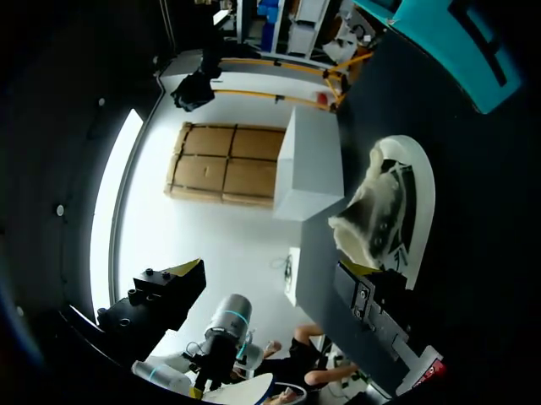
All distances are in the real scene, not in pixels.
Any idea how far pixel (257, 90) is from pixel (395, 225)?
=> about 232.6 cm
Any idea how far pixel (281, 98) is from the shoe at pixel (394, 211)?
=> about 148.8 cm
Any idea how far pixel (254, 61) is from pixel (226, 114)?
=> about 71.8 cm
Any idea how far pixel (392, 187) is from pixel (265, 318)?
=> about 167.9 cm
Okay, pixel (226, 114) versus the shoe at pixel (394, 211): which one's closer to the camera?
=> the shoe at pixel (394, 211)
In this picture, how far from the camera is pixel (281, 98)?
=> about 136.0 cm
